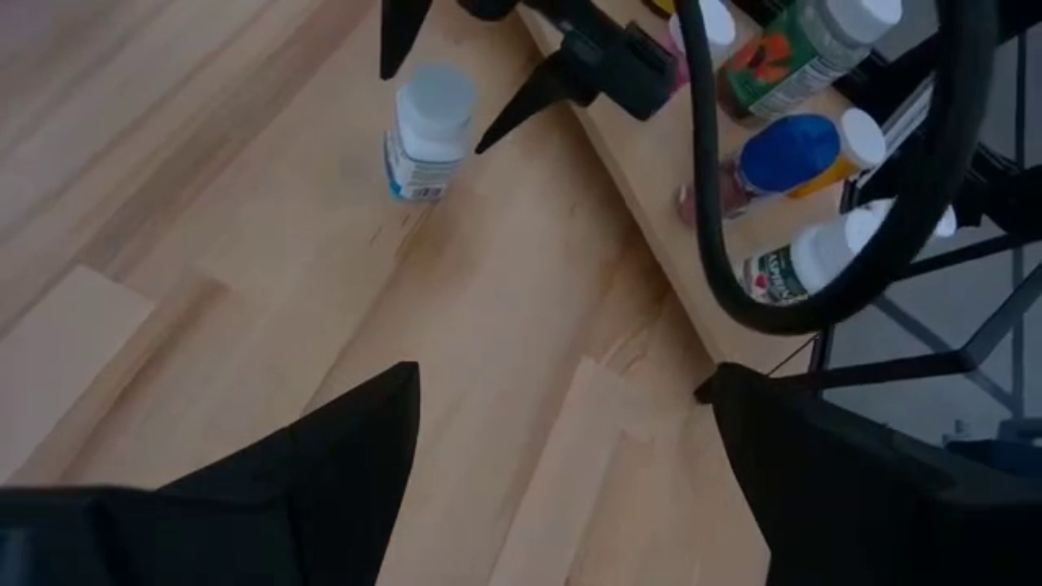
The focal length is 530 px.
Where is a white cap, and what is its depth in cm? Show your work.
Position in the image: (863, 139)
Opposite edges: (857, 110), (868, 168)
Apparent size = √((868 − 857)² + (168 − 110)²) = 59 px
Actual size ≈ 4.4 cm
Depth = focal length × actual size ÷ apparent size = 530 × 4.4 ÷ 59 = 39.5 cm
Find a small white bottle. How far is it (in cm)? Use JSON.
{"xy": [425, 140], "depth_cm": 29.0}
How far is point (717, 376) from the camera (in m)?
0.109
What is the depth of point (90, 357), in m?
0.258
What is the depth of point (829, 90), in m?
0.575
